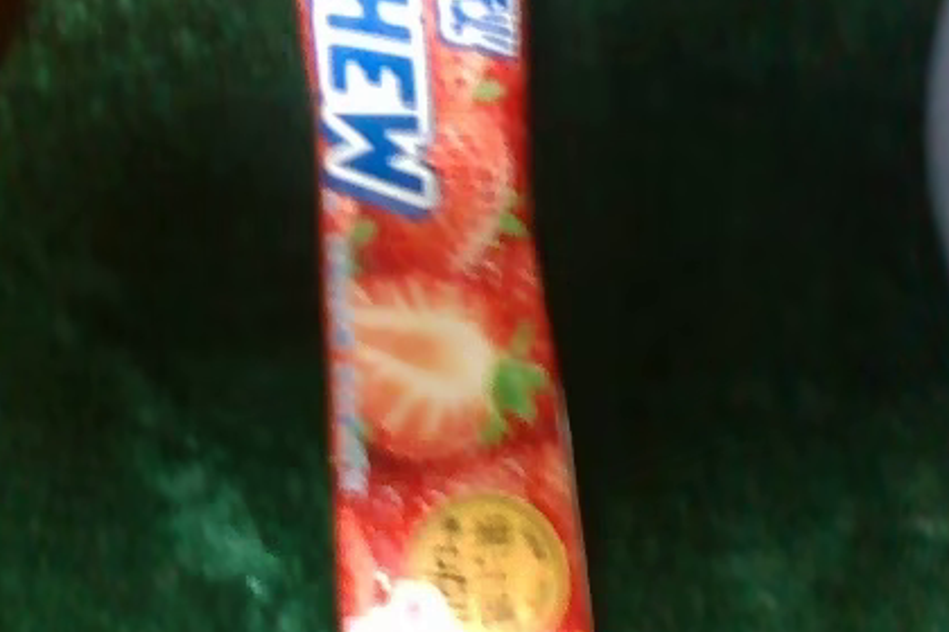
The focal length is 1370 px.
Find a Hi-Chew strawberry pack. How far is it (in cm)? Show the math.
Position in the image: (432, 281)
Endpoints: (324, 278), (535, 260)
Span in the image = sqrt((535 - 324)^2 + (278 - 260)^2) = 212 px
Real span: about 2.5 cm
Distance = focal length * real span / span in the image = 1370 * 2.5 / 212 = 16.2 cm
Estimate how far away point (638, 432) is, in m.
0.181
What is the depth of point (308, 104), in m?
0.185
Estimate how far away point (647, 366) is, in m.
0.181
